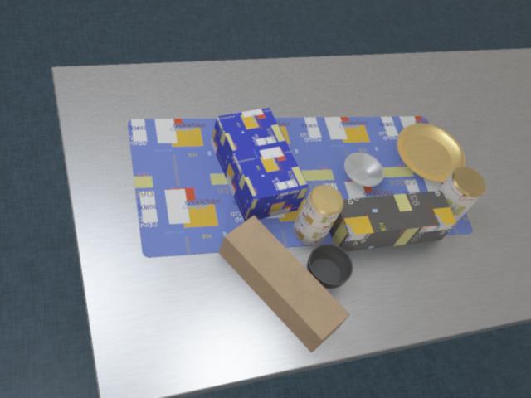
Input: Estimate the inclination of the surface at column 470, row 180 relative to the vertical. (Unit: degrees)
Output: 90
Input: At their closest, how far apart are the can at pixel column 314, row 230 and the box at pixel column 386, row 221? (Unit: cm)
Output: 1.0
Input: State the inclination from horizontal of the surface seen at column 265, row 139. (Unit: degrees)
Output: 0
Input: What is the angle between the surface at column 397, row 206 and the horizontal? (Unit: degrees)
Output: 0
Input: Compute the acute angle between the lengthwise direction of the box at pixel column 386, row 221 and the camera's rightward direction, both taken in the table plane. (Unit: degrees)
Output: 14
